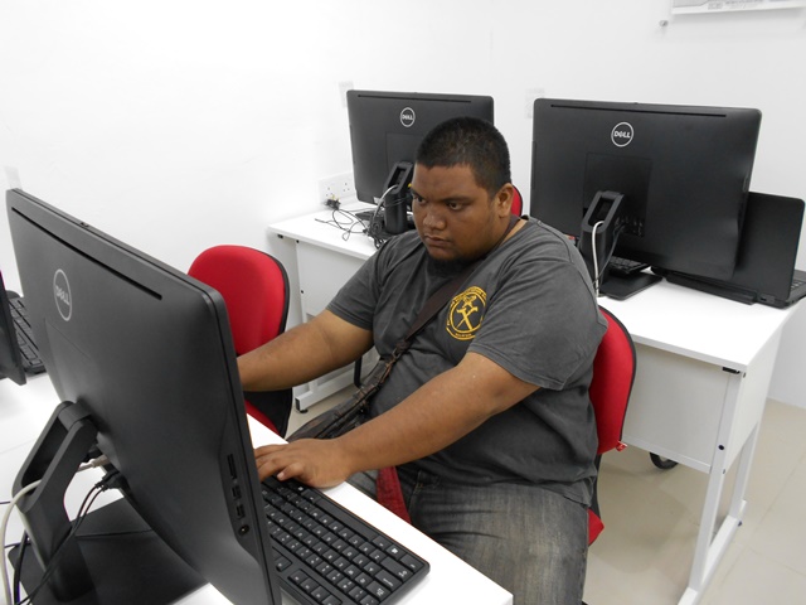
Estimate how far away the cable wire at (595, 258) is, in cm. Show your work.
Endpoints: (601, 220), (596, 296)
Actual size: about 18.2 cm
Apparent size = sqrt((601 - 596)^2 + (296 - 220)^2) = 76 px
Focal length: about 600 px
Distance = focal length * actual size / apparent size = 600 * 18.2 / 76 = 143.7 cm
